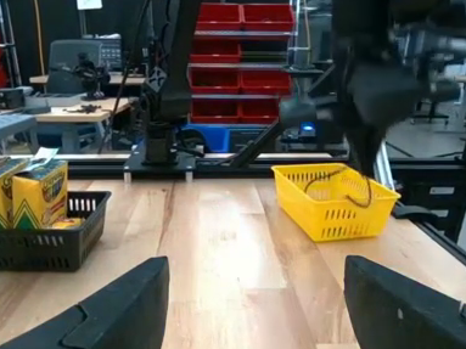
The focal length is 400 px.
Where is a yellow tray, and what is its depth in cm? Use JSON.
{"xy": [332, 218], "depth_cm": 45.7}
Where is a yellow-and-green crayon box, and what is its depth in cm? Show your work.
Position in the image: (40, 184)
Edges: (40, 165), (40, 228)
Apparent size = 228 - 165 = 63 px
Actual size ~ 6.1 cm
Depth = focal length * actual size / apparent size = 400 * 6.1 / 63 = 38.7 cm
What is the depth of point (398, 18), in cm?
34.5
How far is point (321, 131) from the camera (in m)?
0.424
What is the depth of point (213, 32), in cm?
365.9
